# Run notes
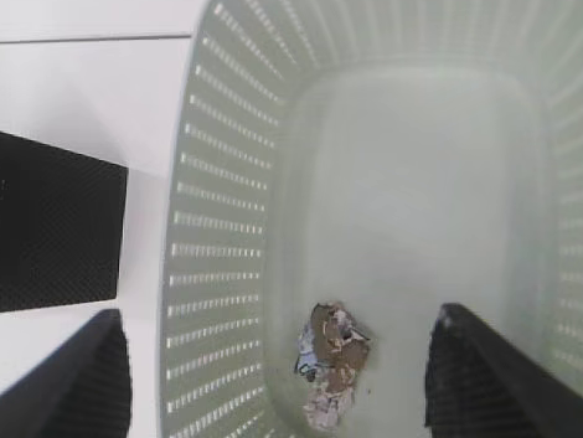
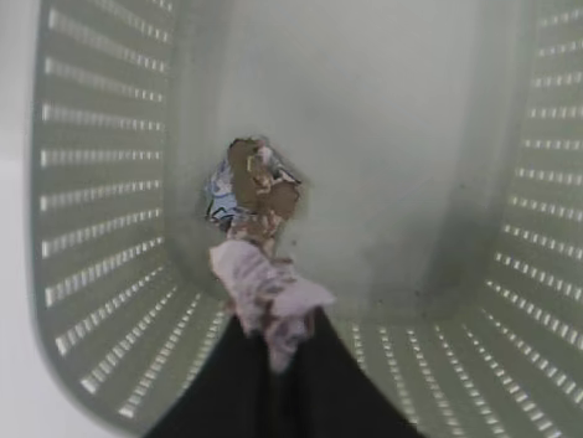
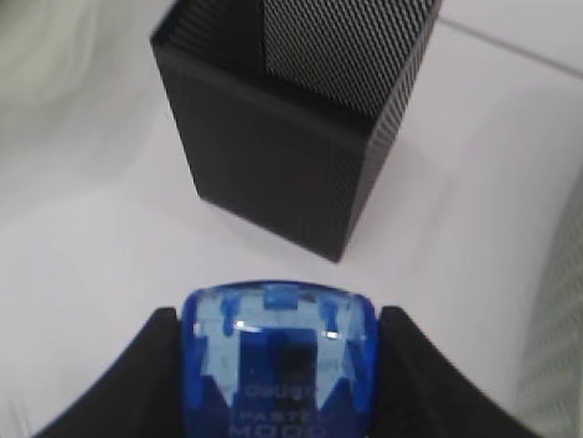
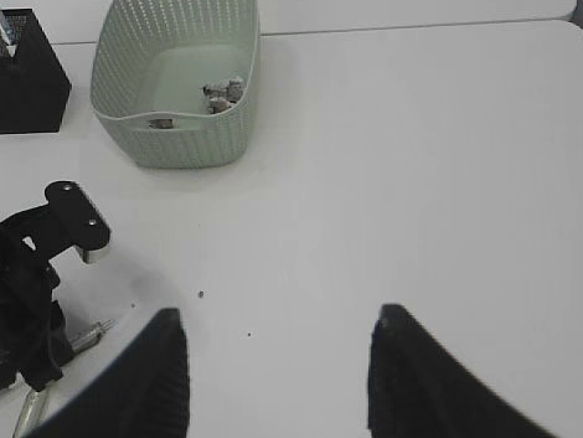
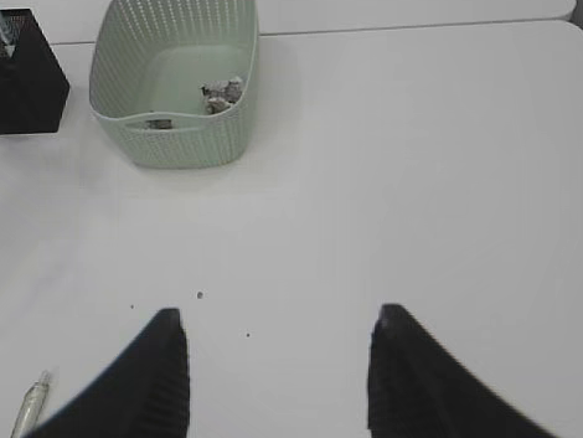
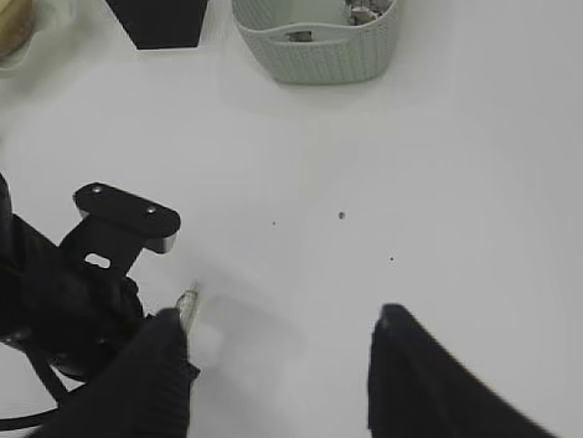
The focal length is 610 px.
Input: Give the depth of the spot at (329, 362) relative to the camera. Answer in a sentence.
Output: The z-distance from the camera to the spot at (329, 362) is 48 cm.
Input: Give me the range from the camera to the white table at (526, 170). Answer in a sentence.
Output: The range from the camera to the white table at (526, 170) is 51 cm.
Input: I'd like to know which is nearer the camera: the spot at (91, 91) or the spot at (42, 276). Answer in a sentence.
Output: Depth-wise, of the spot at (91, 91) and the spot at (42, 276), the nearer is the spot at (42, 276).
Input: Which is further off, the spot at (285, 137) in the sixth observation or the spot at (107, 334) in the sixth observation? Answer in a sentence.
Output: Of the two, the spot at (285, 137) in the sixth observation and the spot at (107, 334) in the sixth observation, the farther is the spot at (285, 137) in the sixth observation.
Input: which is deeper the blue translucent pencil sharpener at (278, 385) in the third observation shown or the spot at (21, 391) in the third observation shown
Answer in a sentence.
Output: Of the blue translucent pencil sharpener at (278, 385) in the third observation shown and the spot at (21, 391) in the third observation shown, the more remote from the camera is the spot at (21, 391) in the third observation shown.
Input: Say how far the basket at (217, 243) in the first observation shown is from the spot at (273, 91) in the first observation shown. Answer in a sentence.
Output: Between the basket at (217, 243) in the first observation shown and the spot at (273, 91) in the first observation shown, the distance is 8 cm.
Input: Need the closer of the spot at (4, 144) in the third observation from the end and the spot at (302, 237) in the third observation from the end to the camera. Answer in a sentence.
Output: For the spot at (4, 144) in the third observation from the end versus the spot at (302, 237) in the third observation from the end, closer to the camera is the spot at (302, 237) in the third observation from the end.
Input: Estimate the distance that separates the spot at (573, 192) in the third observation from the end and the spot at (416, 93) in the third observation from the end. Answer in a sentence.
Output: The direct distance between the spot at (573, 192) in the third observation from the end and the spot at (416, 93) in the third observation from the end works out to 19 cm.
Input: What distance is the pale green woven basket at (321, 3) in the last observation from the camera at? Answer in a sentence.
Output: The range from the camera to the pale green woven basket at (321, 3) in the last observation is 63 cm.
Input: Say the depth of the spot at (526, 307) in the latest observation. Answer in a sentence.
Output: The spot at (526, 307) in the latest observation sits 46 cm from the camera.
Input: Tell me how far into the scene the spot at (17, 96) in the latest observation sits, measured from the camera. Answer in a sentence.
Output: The spot at (17, 96) in the latest observation is at a depth of 67 cm.
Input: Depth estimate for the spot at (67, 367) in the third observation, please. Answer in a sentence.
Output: Looking through the camera, the spot at (67, 367) in the third observation is about 25 cm away.
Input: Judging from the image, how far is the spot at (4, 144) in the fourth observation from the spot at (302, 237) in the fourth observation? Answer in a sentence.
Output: Going straight from the spot at (4, 144) in the fourth observation to the spot at (302, 237) in the fourth observation covers 35 cm.
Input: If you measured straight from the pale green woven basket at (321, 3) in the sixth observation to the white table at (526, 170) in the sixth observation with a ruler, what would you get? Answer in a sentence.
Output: The distance from the pale green woven basket at (321, 3) in the sixth observation to the white table at (526, 170) in the sixth observation is 28 cm.
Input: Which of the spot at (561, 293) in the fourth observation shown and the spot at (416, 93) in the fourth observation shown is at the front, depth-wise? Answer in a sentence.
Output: Between the spot at (561, 293) in the fourth observation shown and the spot at (416, 93) in the fourth observation shown, the one more in the foreground is the spot at (561, 293) in the fourth observation shown.
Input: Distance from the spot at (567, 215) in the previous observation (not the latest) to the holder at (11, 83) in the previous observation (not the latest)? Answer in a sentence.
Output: As the crow flies, the holder at (11, 83) in the previous observation (not the latest) to the spot at (567, 215) in the previous observation (not the latest) is 54 cm.
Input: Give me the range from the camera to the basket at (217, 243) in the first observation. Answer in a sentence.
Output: The z-distance from the camera to the basket at (217, 243) in the first observation is 25 cm.
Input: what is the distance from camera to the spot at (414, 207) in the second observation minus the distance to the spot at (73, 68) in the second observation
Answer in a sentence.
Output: From the camera, the spot at (414, 207) in the second observation is more distant than the spot at (73, 68) in the second observation by 7 cm.
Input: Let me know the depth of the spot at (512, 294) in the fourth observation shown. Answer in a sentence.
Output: Seen from the camera, the spot at (512, 294) in the fourth observation shown lies at a depth of 52 cm.
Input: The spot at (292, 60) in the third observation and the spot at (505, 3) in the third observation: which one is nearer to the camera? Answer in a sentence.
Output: Depth-wise, of the spot at (292, 60) in the third observation and the spot at (505, 3) in the third observation, the nearer is the spot at (292, 60) in the third observation.
